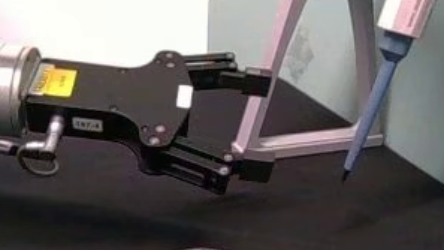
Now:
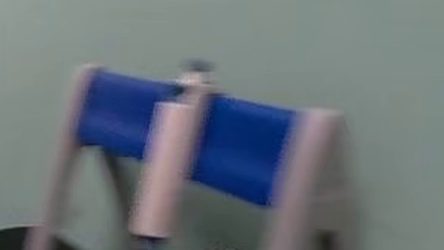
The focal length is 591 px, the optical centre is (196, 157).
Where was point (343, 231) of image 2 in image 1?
out of view
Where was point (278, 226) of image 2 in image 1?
out of view
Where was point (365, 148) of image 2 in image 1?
out of view
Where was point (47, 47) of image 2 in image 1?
out of view
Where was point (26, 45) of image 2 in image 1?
out of view
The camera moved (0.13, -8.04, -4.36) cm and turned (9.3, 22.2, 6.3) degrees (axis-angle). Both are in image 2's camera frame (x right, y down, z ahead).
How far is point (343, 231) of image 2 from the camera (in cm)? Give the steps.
In image 1: out of view, so can't triangulate
Estimated depth ≈ 41.3 cm
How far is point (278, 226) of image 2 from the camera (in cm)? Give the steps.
In image 1: out of view, so can't triangulate
Estimated depth ≈ 38.3 cm
